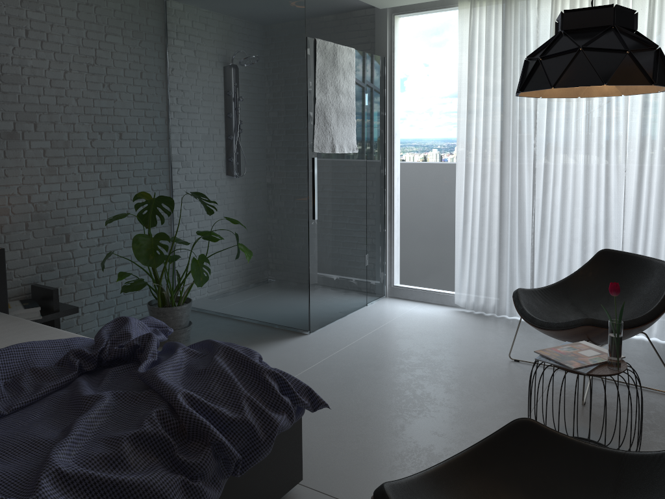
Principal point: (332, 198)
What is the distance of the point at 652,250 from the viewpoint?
3.92 meters

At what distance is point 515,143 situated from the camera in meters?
4.36

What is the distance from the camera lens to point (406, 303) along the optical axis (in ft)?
16.2

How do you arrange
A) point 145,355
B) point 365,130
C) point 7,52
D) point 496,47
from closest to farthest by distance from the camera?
point 145,355, point 7,52, point 496,47, point 365,130

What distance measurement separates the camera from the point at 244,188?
4.36 metres

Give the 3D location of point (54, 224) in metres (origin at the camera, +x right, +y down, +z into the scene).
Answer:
(-1.91, 0.18, 3.94)

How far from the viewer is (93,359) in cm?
213

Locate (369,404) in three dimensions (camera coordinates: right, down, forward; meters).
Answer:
(0.20, 1.08, 3.02)

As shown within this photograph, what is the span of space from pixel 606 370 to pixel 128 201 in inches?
137

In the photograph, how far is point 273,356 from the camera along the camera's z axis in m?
3.71

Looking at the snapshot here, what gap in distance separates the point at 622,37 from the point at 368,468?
1989 mm

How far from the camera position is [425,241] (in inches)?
195

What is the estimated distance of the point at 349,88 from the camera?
4437 mm

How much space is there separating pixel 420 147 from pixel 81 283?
2874mm

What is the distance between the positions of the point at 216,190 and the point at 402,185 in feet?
5.29

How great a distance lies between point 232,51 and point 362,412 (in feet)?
9.00

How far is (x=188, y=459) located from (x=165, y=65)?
3.71m

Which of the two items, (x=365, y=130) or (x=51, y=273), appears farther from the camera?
(x=365, y=130)

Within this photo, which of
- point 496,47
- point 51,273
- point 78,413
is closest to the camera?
point 78,413

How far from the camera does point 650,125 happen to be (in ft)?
12.8

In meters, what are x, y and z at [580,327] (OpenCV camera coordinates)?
(1.28, 0.66, 2.95)

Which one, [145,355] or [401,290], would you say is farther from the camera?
[401,290]

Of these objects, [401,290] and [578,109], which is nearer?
[578,109]
